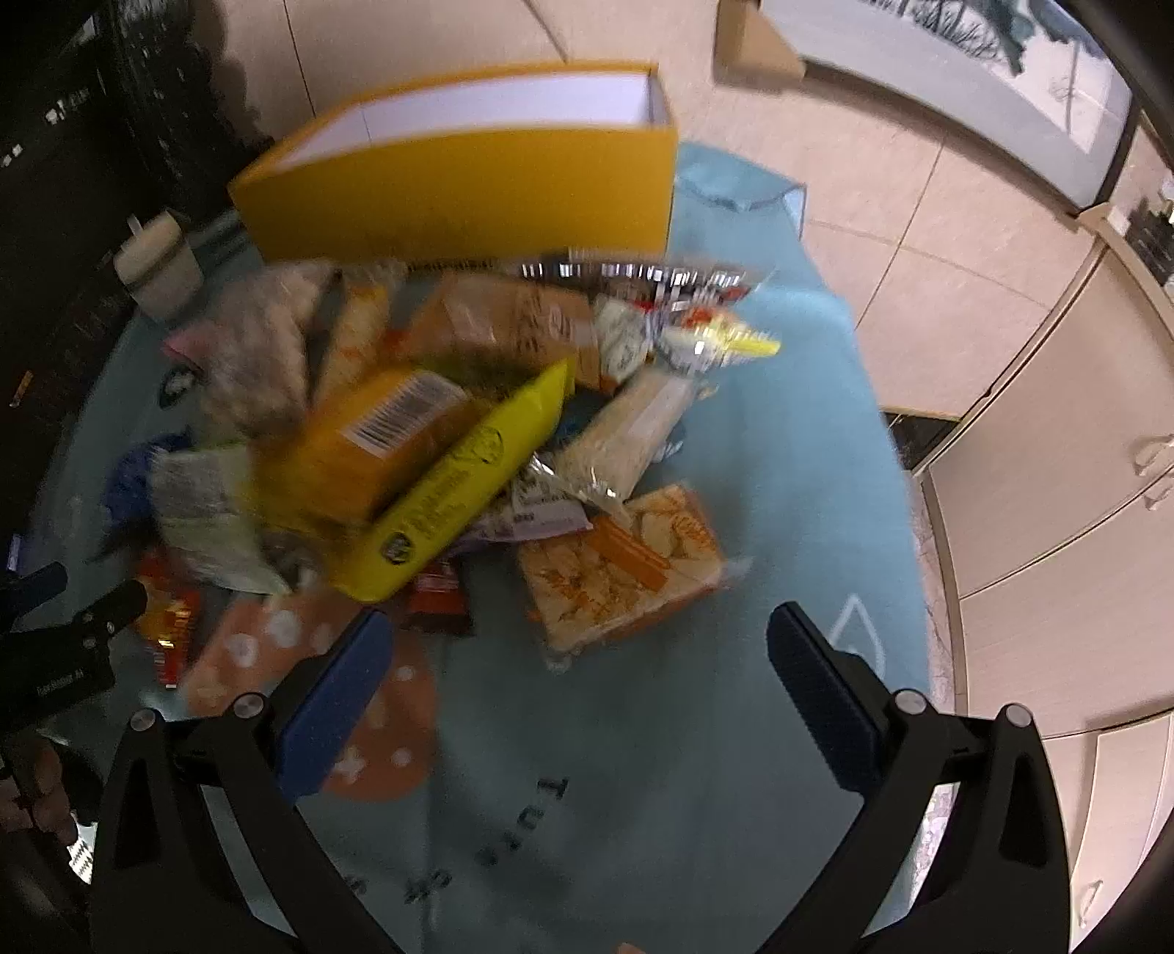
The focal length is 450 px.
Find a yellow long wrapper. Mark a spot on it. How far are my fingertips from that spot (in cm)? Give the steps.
Where the fingertips would meet: at (585, 604), depth ≈ 12.9 cm
Yellow long wrapper: at (462, 481), depth ≈ 16.8 cm
Forward = object depth - fingertip depth = 16.8 - 12.9 = 3.9 cm
Right of the fingertips ≈ -4.6 cm
Down from the fingertips ≈ -3.6 cm
Distance = sqrt(forward^2 + right^2 + down^2) = sqrt(3.9^2 + (-4.6)^2 + (-3.6)^2) = 7.0 cm
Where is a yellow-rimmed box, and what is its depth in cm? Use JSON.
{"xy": [503, 160], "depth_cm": 21.2}
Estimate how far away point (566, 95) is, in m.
0.33
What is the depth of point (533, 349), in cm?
20.8
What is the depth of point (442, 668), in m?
0.18
